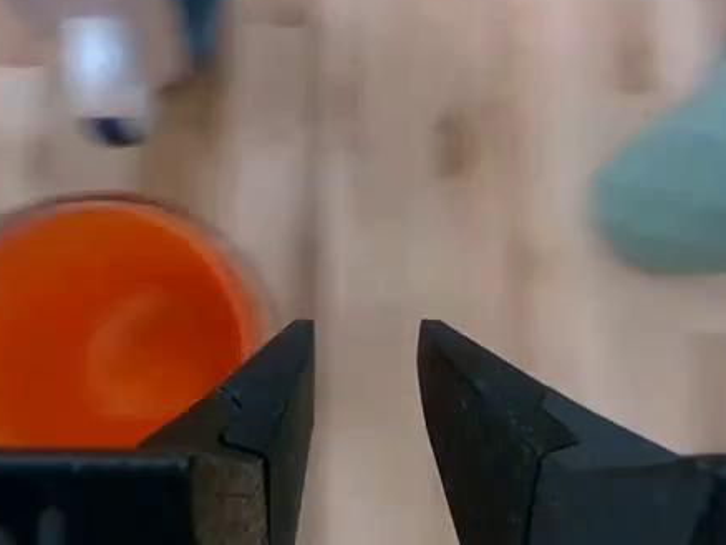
> how to center the jaws on the green mug seen at (x=721, y=196)? left or right, up or down, how much
[A] left by 5.2in, then up by 0.4in [B] right by 5.2in, then up by 0.4in
[B]
> What is the current distance between the fingertips and the orange mug seen at (x=95, y=318)?
[A] 2.7in [B] 5.1in
[B]
> i need the depth for the green mug seen at (x=721, y=196)
[A] 21.2in [B] 7.5in [C] 10.6in [D] 15.0in
[B]
